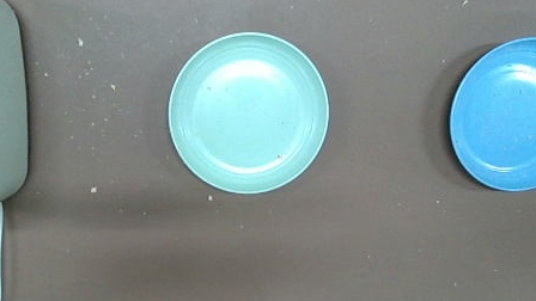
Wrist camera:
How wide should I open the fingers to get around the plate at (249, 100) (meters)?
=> 0.198m
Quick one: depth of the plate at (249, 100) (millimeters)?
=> 587mm
